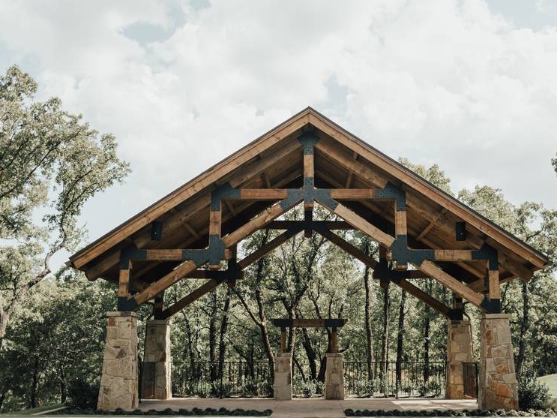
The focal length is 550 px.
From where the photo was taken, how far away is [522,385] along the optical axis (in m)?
12.0

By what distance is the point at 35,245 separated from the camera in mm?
25371

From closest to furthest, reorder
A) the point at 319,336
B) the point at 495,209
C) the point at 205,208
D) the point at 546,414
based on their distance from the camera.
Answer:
the point at 546,414 < the point at 205,208 < the point at 495,209 < the point at 319,336

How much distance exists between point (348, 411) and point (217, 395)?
23.0ft

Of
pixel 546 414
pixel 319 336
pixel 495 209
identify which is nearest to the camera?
pixel 546 414

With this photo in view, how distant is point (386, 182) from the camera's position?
1259 centimetres

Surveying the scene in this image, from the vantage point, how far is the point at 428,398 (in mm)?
16031

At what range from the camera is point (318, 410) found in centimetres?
1248

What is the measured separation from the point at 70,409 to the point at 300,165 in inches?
319

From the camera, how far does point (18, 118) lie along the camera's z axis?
875 inches

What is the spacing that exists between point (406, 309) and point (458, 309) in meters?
15.6

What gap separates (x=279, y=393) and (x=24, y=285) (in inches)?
563

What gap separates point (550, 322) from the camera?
103 feet

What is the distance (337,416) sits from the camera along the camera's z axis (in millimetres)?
11501

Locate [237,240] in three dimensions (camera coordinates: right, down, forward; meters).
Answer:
(-0.94, 0.73, 12.69)

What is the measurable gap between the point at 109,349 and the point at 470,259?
832 centimetres

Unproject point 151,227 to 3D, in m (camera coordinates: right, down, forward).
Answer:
(-2.90, 0.43, 12.80)

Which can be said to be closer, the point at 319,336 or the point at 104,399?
the point at 104,399

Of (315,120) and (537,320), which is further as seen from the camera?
(537,320)

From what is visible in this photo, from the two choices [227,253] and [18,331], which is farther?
[18,331]

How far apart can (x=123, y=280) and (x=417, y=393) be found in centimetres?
1336

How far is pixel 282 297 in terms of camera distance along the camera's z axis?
27.0m

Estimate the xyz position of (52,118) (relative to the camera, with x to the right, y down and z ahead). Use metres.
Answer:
(-8.93, -3.59, 22.38)
